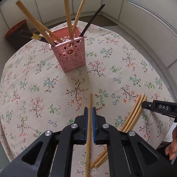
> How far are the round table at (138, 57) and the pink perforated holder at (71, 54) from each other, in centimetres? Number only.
24
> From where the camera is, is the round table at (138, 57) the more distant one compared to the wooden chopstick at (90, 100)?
Yes.
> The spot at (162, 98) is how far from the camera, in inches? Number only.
8
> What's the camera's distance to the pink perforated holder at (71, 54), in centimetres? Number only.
18
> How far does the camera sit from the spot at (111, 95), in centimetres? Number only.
21
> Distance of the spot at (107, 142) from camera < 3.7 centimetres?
No.
